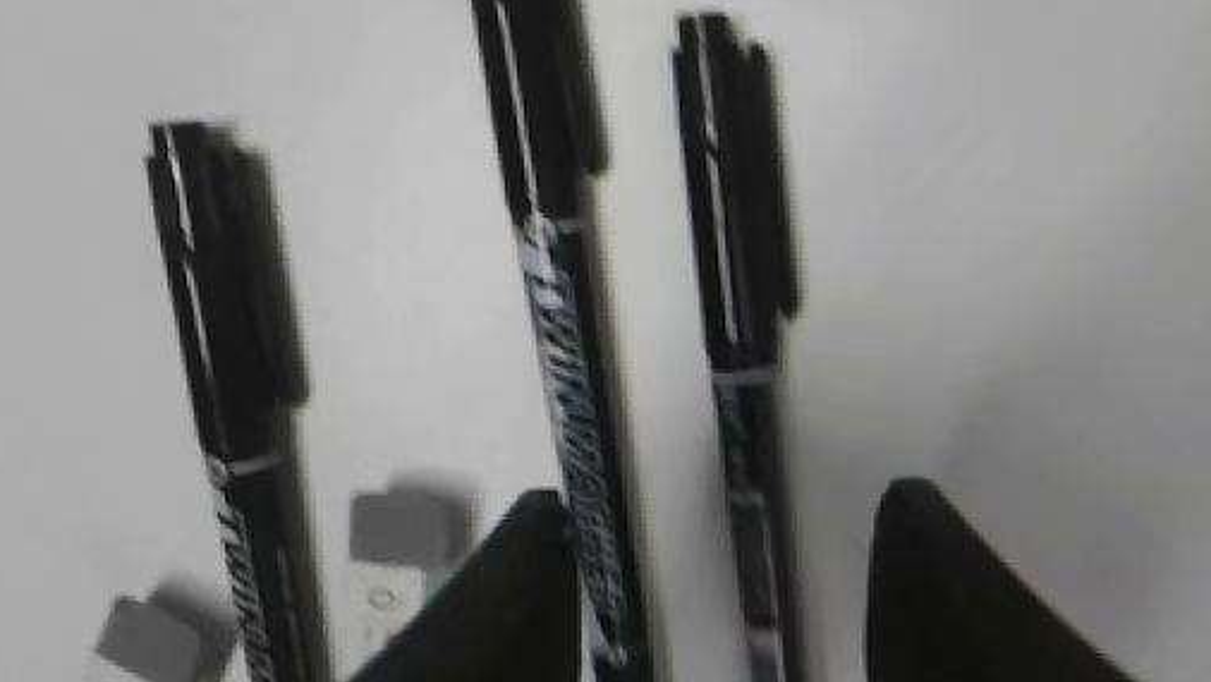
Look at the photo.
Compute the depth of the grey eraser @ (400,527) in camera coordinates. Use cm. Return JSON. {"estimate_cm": 16.6}
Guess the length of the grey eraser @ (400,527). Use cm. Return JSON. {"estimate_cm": 1.5}
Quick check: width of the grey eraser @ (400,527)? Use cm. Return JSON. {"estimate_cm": 1.0}
